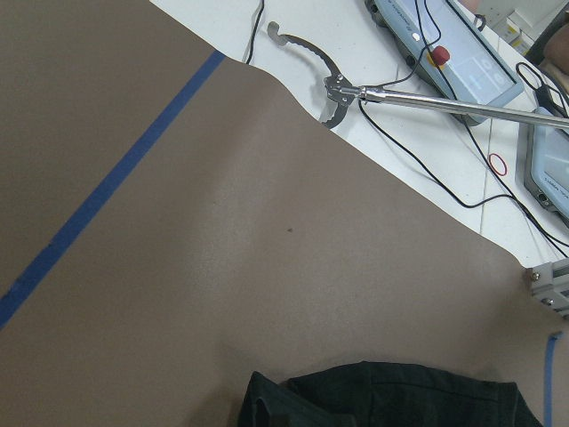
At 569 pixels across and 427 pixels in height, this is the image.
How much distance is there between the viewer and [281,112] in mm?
357

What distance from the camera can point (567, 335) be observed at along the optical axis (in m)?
0.409

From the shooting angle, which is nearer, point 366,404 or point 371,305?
point 366,404

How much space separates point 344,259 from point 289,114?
0.442ft

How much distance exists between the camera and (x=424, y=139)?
62.5 centimetres

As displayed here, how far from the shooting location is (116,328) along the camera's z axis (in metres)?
0.231

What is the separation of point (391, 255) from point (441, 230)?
2.90 inches

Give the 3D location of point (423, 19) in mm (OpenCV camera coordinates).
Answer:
(238, -337, 708)

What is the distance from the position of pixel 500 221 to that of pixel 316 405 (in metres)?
0.491

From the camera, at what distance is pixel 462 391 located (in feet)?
1.037

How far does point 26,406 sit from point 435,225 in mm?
338

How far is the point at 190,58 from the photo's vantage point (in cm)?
33.7

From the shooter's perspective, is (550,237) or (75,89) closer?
(75,89)

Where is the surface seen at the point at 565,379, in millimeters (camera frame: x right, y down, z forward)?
(263, 153, 384)

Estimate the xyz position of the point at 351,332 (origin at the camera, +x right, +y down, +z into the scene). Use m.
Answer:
(0.048, 0.085, 0.301)

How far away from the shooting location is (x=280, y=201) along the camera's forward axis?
0.319 metres

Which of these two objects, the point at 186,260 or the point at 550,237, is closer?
the point at 186,260

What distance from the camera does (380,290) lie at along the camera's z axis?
1.075ft

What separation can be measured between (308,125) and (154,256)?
0.598 feet

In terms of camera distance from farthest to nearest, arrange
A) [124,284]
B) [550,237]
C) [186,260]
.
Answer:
[550,237]
[186,260]
[124,284]

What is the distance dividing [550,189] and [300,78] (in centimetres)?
45.7

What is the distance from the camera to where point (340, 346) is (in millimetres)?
292

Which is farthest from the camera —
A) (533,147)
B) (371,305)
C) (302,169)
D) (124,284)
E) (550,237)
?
(533,147)
